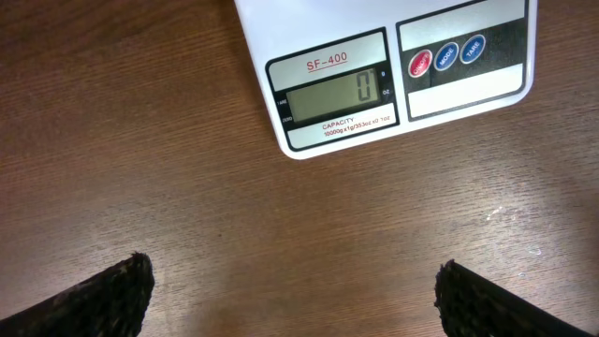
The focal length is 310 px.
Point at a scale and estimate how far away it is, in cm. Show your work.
Location: (379, 68)
Edges: (258, 79), (533, 79)
Size in pixels = 533 - 258 = 275 px
Actual size ≈ 15.7 cm
Depth = focal length · actual size / size in pixels = 310 · 15.7 / 275 = 17.7 cm
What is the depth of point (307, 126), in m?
0.183
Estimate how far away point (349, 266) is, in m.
0.230
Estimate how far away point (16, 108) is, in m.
0.201
